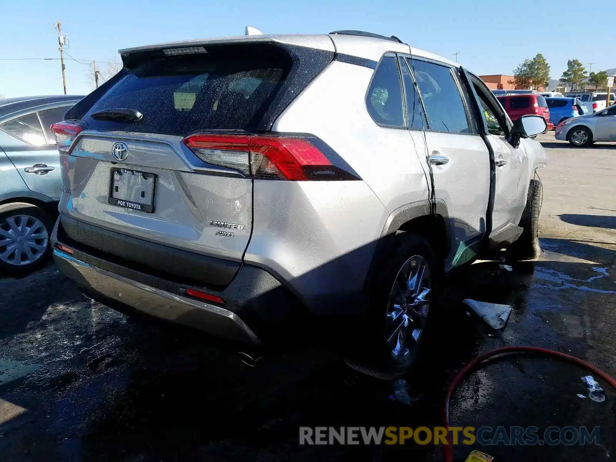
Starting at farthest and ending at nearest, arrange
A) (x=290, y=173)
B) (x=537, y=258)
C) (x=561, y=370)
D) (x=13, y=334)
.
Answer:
(x=537, y=258)
(x=13, y=334)
(x=561, y=370)
(x=290, y=173)

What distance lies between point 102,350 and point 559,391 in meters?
2.83

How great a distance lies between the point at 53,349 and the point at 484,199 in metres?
3.19

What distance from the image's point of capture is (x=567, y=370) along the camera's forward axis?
2881mm

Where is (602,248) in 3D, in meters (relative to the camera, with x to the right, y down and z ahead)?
(3.33, 0.20, 5.34)

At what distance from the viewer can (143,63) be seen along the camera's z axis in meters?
2.61

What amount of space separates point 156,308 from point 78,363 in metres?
1.26

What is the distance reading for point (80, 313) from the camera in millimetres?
3719

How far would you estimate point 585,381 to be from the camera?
2.77 meters

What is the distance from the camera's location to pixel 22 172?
4375 mm

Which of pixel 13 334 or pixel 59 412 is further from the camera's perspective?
pixel 13 334

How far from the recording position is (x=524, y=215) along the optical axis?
4.61 m

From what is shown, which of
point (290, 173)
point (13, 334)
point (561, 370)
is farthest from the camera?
point (13, 334)

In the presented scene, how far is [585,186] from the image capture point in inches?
365

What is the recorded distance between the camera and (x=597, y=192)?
28.3 feet

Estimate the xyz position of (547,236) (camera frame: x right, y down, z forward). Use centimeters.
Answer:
(298, 6, 589)

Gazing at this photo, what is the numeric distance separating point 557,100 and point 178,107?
2569 cm

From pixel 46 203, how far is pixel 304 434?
358cm

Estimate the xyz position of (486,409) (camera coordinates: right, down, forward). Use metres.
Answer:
(0.96, 0.96, 2.54)

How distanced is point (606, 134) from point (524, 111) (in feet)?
12.8

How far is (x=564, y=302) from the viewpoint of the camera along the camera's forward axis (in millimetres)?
3928

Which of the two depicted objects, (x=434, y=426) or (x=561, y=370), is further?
(x=561, y=370)
